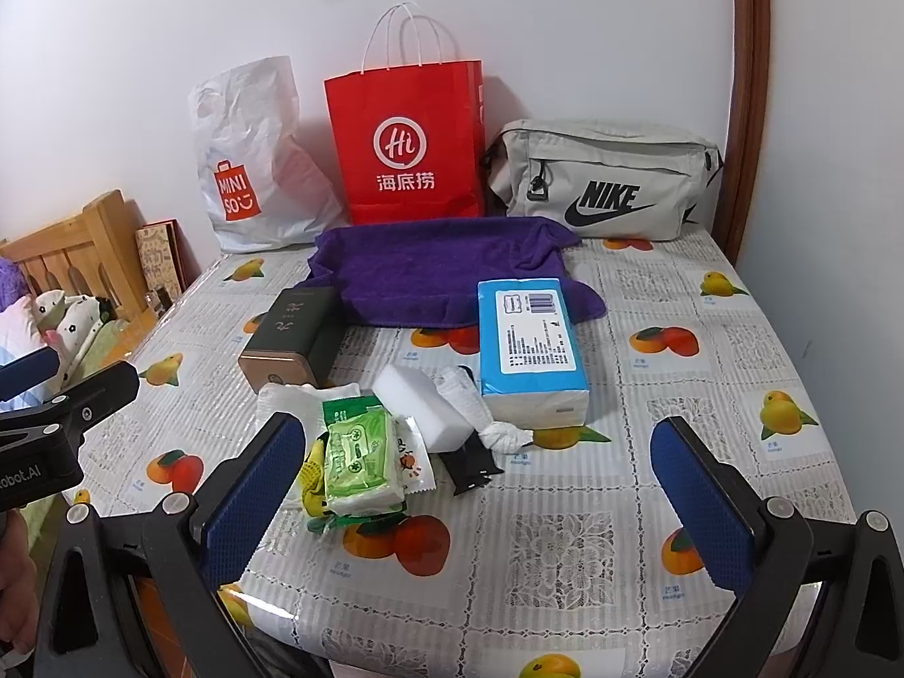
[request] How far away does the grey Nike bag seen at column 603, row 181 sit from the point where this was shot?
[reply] 57.4cm.
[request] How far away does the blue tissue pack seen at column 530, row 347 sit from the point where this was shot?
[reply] 35.4cm.
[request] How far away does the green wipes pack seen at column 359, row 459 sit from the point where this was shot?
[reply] 26.5cm.
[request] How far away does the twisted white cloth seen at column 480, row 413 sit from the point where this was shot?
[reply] 32.1cm.
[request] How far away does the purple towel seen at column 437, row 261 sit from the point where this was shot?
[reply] 58.5cm.
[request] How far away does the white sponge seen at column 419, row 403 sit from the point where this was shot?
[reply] 30.7cm.
